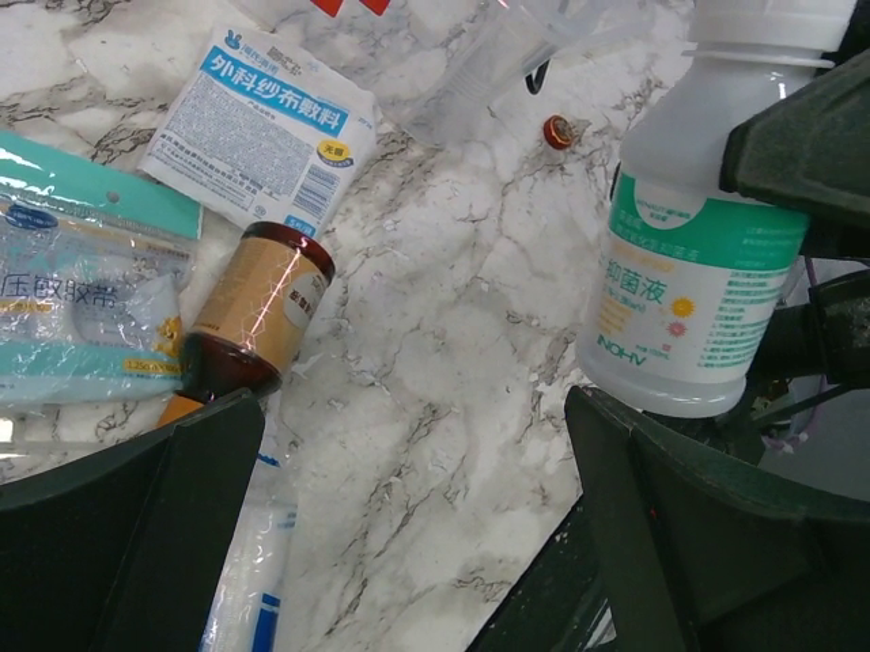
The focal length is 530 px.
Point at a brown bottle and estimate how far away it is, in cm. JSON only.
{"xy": [242, 340], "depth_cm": 20.8}
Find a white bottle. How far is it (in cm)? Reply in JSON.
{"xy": [699, 257], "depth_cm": 11.4}
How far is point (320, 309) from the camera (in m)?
0.276
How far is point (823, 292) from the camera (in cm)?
41.7
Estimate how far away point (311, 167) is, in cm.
27.0
